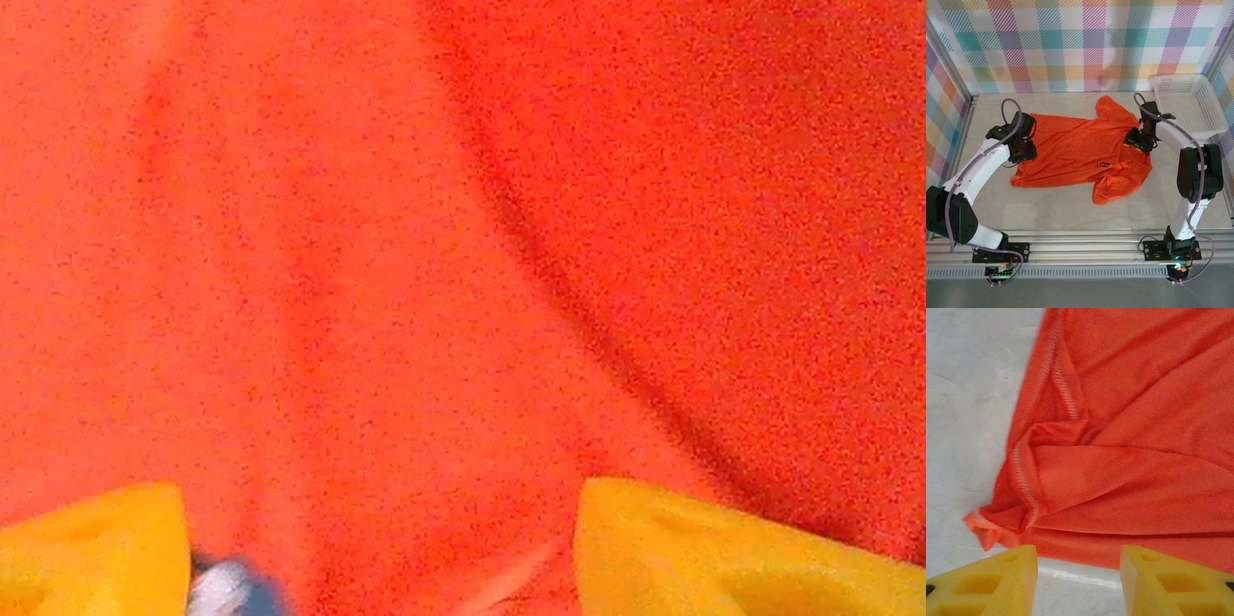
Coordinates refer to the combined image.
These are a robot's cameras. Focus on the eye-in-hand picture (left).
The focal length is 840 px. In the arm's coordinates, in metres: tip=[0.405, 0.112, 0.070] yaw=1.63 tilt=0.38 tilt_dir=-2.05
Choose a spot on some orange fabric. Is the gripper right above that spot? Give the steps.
Orange fabric: pixel (333, 124)
Spot straight below the gripper: (487, 317)
Offset right in the image ≈ -0.029 m
Offset up in the image ≈ 0.034 m
Image right, in the arm's axes = (cos(yaw), sin(yaw)) = (cos(1.63), sin(1.63)) = (-0.059, 0.998)
Image up, in the arm's axes = (-sin(yaw), cos(yaw)) = (-0.998, -0.059)
Move = offset right · image right + offset up · image up = -0.029 · (-0.059, 0.998) + 0.034 · (-0.998, -0.059) = (-0.032, -0.031) m
Target = tip + move = (0.405, 0.112) + (-0.032, -0.031) = (0.373, 0.081) m
Length of the move = √((-0.032)² + (-0.031)²) = 0.045 m
Lined up (within 0.02 m)? 0.045 ≥ 0.02, so no
